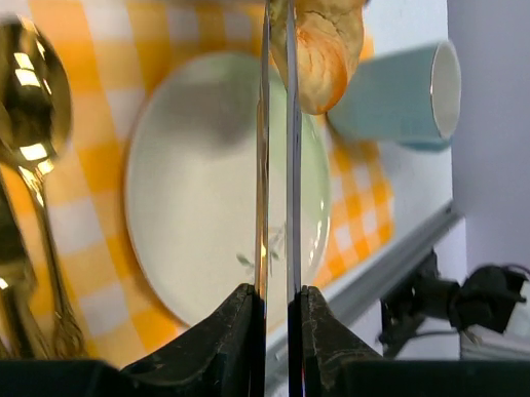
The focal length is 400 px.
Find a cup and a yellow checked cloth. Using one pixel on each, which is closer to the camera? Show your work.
Cup: at (402, 96), depth ≈ 34.1 cm
Yellow checked cloth: at (117, 47), depth ≈ 22.3 cm
Compare the depths: 22.3 < 34.1
Closer: yellow checked cloth
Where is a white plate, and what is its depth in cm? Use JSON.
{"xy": [190, 189], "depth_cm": 27.1}
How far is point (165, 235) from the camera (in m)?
0.259
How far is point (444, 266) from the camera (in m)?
0.735
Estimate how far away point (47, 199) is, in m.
0.205
